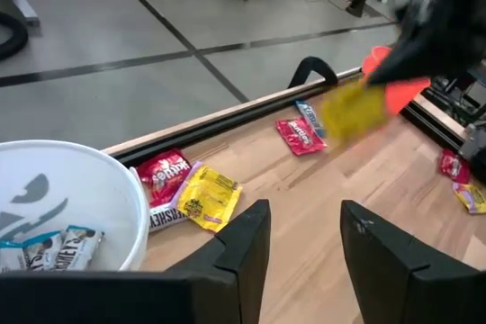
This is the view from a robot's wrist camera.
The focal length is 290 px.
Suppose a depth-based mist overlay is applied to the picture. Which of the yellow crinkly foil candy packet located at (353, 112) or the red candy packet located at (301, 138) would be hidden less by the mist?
the yellow crinkly foil candy packet
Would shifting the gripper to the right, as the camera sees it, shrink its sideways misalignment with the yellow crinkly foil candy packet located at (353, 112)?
yes
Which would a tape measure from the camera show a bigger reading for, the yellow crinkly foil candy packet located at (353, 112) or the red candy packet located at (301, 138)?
the red candy packet
